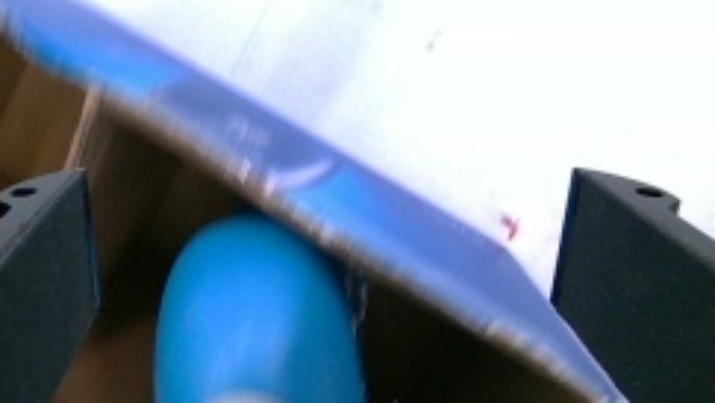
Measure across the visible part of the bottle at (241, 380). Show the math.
True size ≈ 4.9 cm
Edge pixels: (157, 380), (360, 380)
Apparent size = 360 − 157 = 203 px
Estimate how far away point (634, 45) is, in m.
0.283
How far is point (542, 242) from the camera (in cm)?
30.4
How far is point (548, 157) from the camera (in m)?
0.296
